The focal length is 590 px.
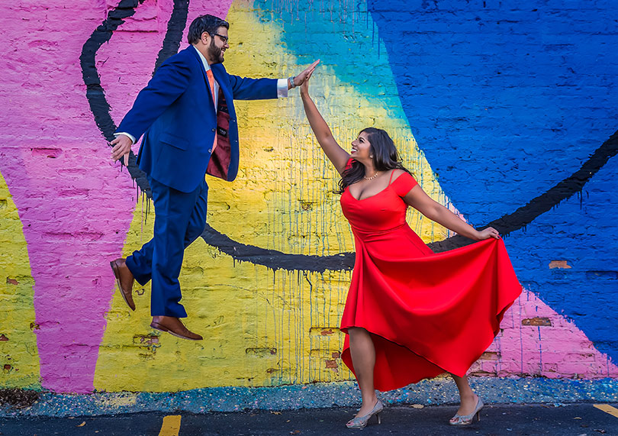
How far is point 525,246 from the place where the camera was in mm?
4465

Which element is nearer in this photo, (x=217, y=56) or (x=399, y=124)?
(x=217, y=56)

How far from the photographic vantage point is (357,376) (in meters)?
3.67

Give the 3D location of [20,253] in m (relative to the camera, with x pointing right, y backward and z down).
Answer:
(-2.15, -4.39, 0.27)

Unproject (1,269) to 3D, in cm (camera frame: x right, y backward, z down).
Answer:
(-230, -440, 39)

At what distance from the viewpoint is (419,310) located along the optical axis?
356cm

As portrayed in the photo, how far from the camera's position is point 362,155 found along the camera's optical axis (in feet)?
12.3

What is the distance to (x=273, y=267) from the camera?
443cm

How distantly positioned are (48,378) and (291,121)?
8.65 feet

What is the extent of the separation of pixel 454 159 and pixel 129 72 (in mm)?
2524

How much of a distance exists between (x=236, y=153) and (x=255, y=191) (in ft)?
2.42

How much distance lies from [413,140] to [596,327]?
198 cm

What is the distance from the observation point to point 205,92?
11.6ft

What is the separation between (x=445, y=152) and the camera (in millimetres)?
4469

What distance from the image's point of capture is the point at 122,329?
14.4 ft

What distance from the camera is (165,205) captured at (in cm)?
358

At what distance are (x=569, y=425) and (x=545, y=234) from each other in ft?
4.60

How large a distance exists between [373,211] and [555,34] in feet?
7.09

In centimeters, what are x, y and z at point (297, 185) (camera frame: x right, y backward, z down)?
(-8, -446, -25)

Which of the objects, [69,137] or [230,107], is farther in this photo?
[69,137]
